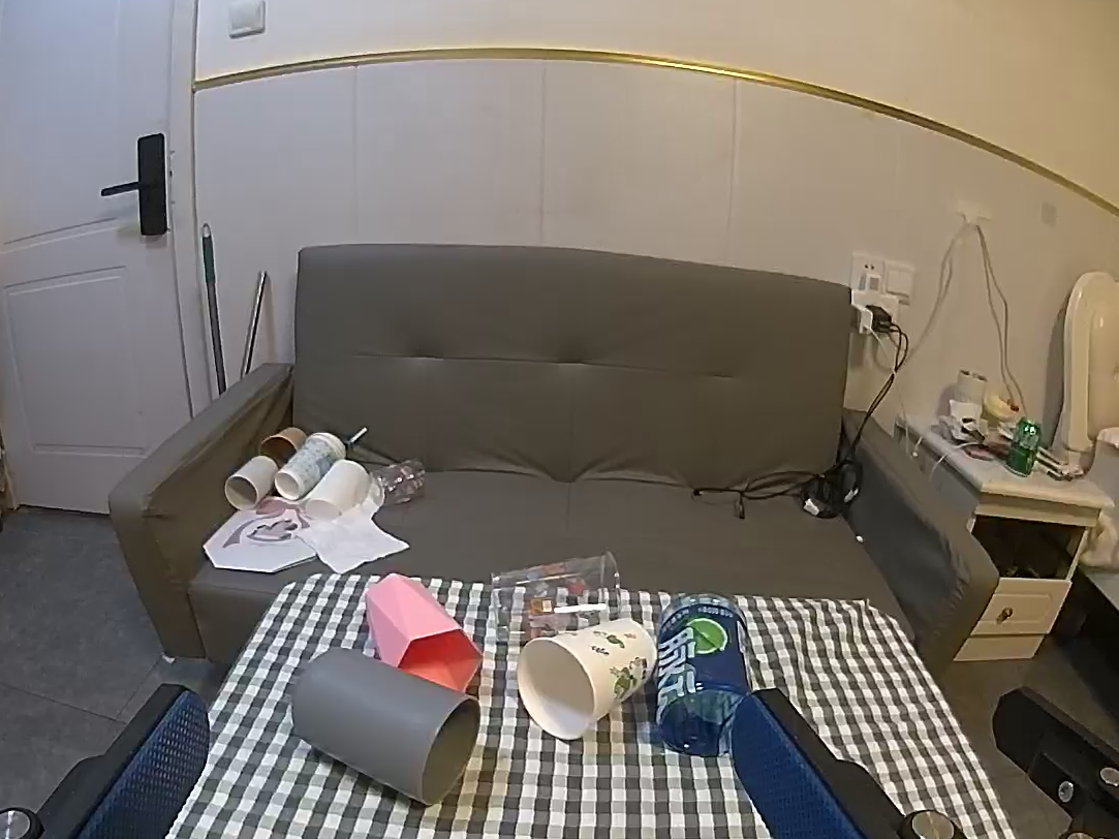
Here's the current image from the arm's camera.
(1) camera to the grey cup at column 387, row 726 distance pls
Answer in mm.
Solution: 345 mm
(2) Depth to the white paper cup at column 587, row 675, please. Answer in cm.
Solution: 38.5 cm
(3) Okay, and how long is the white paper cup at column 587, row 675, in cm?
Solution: 9.7 cm
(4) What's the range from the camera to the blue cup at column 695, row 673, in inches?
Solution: 15.1 in
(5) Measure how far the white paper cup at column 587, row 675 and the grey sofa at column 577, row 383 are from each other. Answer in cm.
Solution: 93.2 cm
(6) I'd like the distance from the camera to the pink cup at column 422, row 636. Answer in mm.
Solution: 419 mm
